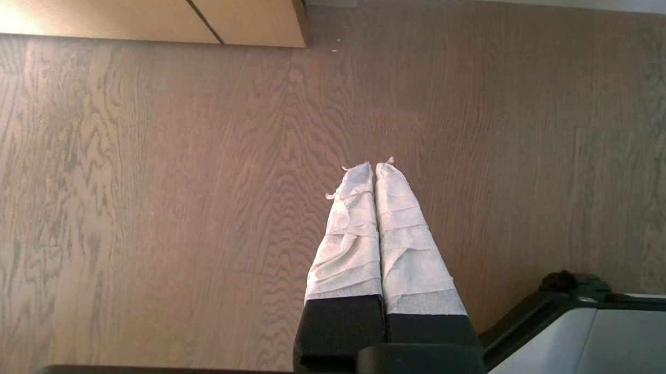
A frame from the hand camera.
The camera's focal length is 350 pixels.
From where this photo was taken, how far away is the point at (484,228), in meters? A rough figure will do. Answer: 0.66 meters
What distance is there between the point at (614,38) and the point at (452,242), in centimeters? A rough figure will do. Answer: 50 centimeters
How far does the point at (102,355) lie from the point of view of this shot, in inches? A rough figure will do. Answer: 27 inches
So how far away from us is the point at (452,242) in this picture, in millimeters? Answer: 658 millimeters
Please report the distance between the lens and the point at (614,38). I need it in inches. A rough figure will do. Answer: 26 inches
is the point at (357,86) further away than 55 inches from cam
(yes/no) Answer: No
